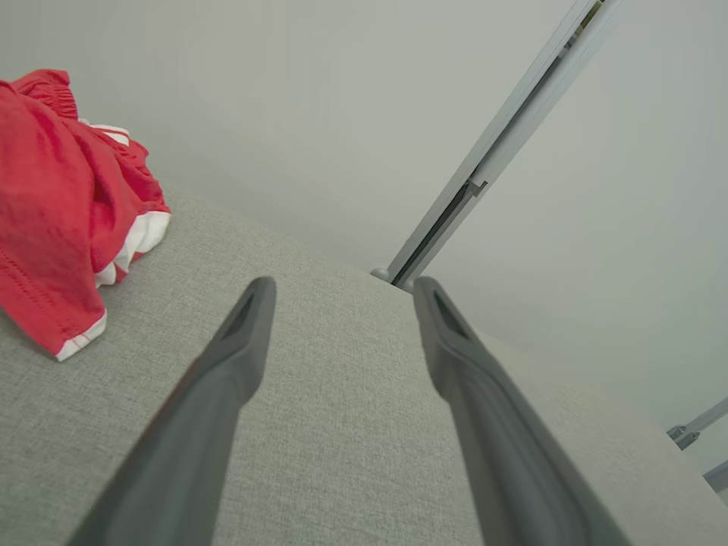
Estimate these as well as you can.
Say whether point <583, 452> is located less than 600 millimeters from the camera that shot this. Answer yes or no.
Yes.
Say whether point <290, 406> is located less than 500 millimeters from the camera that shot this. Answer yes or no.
Yes.
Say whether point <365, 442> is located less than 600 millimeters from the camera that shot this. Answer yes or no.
Yes.
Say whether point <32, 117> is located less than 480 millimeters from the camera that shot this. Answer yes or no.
Yes.
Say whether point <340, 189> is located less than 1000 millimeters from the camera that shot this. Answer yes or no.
Yes.
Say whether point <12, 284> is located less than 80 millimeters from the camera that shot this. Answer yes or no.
No.
